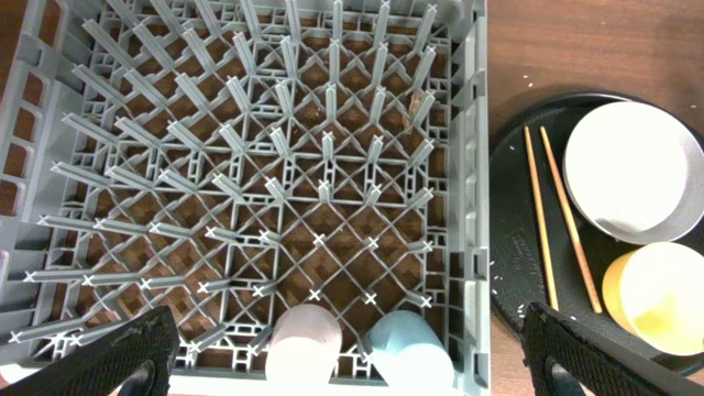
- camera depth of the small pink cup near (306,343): 11.1 in
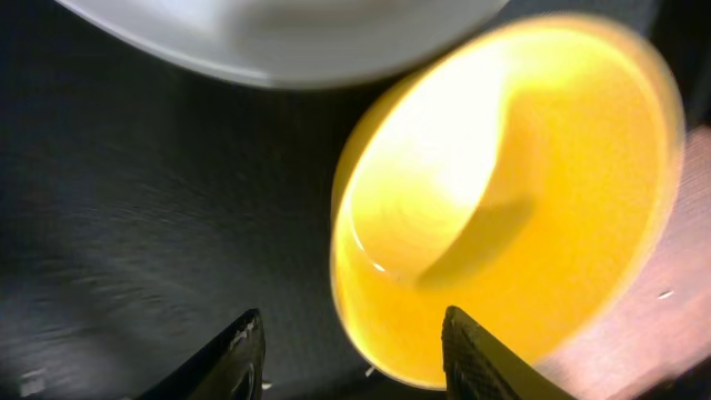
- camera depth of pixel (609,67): 4.2 in
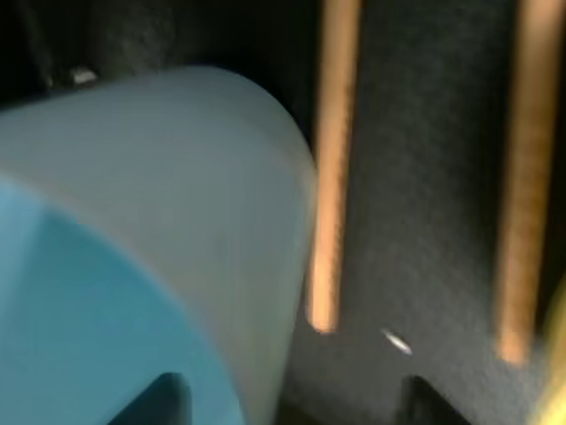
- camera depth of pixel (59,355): 4.5 in
